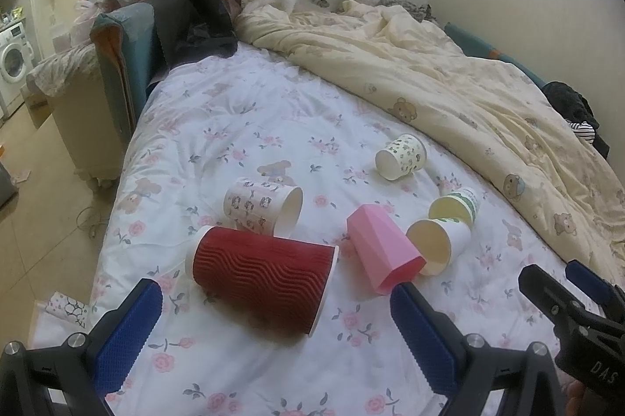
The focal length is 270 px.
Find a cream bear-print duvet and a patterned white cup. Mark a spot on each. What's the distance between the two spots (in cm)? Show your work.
Cream bear-print duvet: pixel (449, 73), depth ≈ 70.5 cm
Patterned white cup: pixel (263, 209), depth ≈ 28.0 cm
Gap across the image ≈ 76.4 cm
Depth gap = 70.5 - 28.0 = 42.5 cm
Total distance = √(gap across the image² + depth gap²) = √(76.4² + 42.5²) = 87.4 cm
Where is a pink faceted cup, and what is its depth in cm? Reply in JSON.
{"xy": [384, 255], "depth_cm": 26.1}
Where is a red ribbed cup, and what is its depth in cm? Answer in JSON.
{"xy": [263, 281], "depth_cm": 21.6}
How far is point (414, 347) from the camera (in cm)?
8.3
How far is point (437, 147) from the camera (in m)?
0.48
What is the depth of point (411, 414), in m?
0.18
